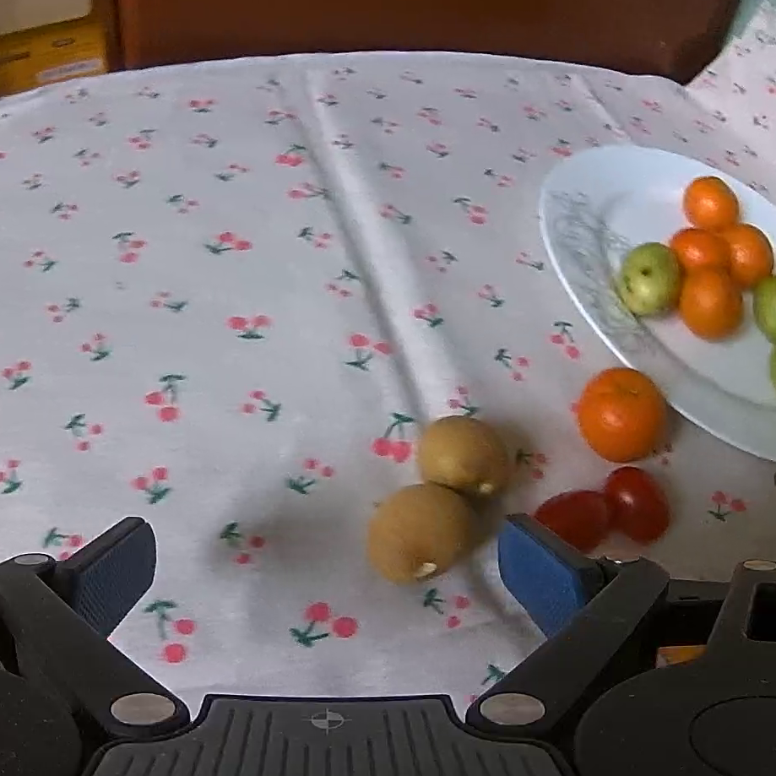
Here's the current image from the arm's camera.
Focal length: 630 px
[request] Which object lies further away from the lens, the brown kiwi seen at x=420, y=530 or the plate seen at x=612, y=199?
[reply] Probably the plate.
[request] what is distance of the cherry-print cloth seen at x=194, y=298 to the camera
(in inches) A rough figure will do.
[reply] It's roughly 9 inches from the lens.
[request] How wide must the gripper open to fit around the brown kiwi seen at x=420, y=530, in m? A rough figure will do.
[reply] Maybe 0.03 meters.
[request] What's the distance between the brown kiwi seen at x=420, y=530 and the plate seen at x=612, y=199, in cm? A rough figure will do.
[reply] Looks like 21 centimeters.
